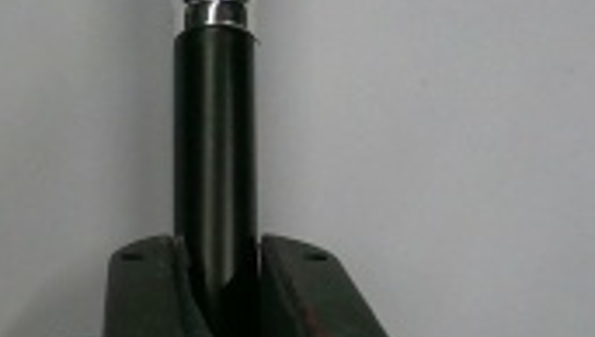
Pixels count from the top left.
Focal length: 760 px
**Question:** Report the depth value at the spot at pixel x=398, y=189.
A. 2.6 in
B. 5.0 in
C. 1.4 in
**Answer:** B. 5.0 in

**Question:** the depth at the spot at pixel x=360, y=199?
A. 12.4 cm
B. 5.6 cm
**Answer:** A. 12.4 cm

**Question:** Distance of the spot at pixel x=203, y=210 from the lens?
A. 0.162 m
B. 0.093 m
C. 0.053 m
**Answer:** B. 0.093 m

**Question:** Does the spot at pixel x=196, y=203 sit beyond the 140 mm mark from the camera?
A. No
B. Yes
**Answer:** A. No

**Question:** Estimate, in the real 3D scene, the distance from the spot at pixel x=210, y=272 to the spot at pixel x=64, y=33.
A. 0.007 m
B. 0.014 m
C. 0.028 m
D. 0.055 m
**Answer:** D. 0.055 m

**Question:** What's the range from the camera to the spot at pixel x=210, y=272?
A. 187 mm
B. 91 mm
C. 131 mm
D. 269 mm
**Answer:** B. 91 mm

